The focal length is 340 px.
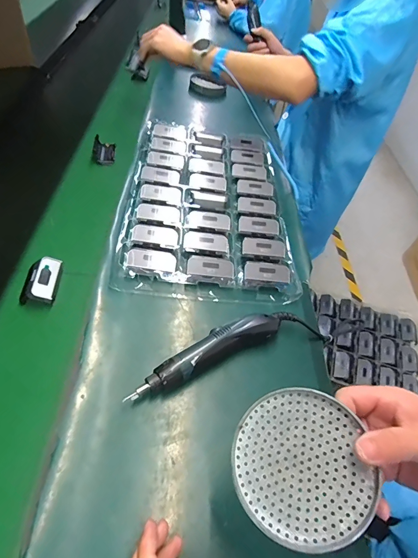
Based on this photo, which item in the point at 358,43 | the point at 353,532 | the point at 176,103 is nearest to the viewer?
the point at 353,532

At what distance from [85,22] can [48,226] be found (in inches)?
47.75

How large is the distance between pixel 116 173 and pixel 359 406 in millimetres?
674

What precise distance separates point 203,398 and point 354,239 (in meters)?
1.539

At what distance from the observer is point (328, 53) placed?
25.69 inches

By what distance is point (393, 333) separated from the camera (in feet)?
3.120

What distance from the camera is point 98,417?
39.3 centimetres

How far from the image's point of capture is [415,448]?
0.247m

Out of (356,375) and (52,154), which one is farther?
(52,154)

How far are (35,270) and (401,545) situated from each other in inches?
22.20

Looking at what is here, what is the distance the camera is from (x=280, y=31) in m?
1.468

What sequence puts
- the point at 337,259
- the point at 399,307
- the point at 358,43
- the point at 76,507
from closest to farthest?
the point at 76,507 → the point at 358,43 → the point at 399,307 → the point at 337,259

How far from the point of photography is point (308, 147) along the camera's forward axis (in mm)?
908

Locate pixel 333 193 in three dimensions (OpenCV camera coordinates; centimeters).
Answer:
(34.9, -24.0, 96.6)

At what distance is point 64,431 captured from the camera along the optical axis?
14.79 inches

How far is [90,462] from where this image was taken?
1.197 feet

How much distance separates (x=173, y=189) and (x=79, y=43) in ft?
3.539

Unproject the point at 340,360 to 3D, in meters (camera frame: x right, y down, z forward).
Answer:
(0.333, 0.206, 0.870)

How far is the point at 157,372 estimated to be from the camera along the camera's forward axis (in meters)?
0.420

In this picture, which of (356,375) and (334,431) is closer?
(334,431)

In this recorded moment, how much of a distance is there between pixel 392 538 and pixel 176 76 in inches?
45.03

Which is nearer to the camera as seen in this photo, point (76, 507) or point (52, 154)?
point (76, 507)

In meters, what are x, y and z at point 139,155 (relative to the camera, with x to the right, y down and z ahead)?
(-0.150, -0.267, 0.743)
